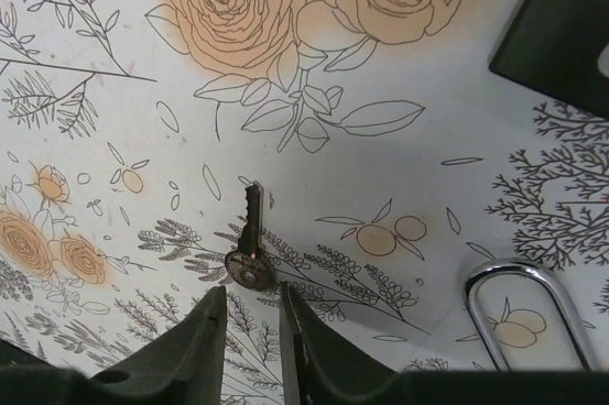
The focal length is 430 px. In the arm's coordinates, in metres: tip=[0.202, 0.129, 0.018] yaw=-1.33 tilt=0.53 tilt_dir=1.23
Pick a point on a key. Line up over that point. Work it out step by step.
Key: at (248, 267)
Going straight down, the gripper lands at: (262, 283)
Error right in the picture ~ -0.006 m
Error up in the picture ~ 0.006 m
Picture right, in the arm's axes = (cos(yaw), sin(yaw)) = (cos(-1.33), sin(-1.33)) = (0.238, -0.971)
Picture up, in the arm's axes = (-sin(yaw), cos(yaw)) = (0.971, 0.238)
Move = error right * picture right + error up * picture up = -0.006 * (0.238, -0.971) + 0.006 * (0.971, 0.238) = (0.004, 0.007) m
Target = tip + move = (0.202, 0.129) + (0.004, 0.007) = (0.206, 0.136) m
Distance to move = sqrt(0.004**2 + 0.007**2) = 0.008 m
Already lined up (within 0.02 m)? 0.008 < 0.02, so yes
